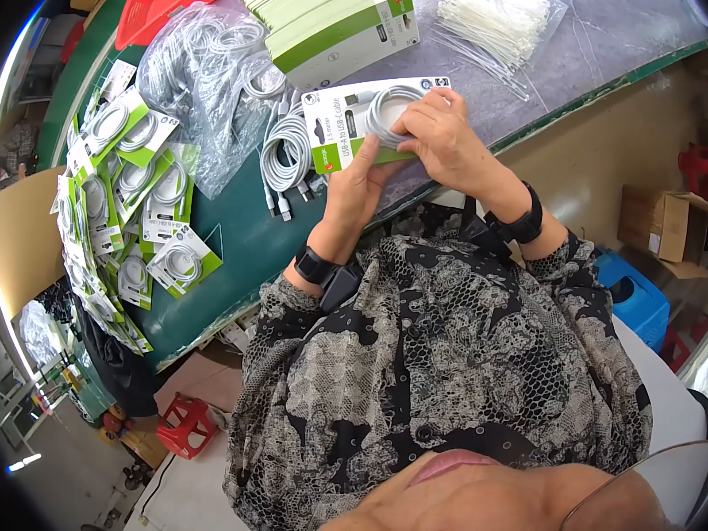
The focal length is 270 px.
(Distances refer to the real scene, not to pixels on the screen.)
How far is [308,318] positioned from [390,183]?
213 millimetres

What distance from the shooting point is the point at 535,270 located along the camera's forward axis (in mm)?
291

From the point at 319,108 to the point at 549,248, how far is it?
311 millimetres

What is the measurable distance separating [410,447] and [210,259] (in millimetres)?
427

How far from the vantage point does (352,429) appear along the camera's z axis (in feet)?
0.566

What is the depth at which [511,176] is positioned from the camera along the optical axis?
0.242 metres

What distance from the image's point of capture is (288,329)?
13.65 inches

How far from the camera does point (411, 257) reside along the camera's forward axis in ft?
0.998

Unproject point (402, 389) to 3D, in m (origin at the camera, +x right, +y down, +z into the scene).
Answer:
(0.035, 0.094, 0.189)

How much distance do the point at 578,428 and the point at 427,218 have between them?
1.185ft

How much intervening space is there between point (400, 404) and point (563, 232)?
266 mm

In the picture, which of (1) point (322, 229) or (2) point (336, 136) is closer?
(2) point (336, 136)

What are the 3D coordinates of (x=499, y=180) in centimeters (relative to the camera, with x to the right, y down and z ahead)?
(14.5, -8.6, 23.5)

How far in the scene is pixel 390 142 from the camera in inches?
11.02

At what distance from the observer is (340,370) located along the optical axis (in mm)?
212

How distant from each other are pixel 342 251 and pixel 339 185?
8.7 centimetres

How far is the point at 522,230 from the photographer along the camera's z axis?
0.256 meters

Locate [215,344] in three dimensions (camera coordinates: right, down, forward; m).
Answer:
(-0.586, 0.332, 1.003)

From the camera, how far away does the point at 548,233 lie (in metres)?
0.249
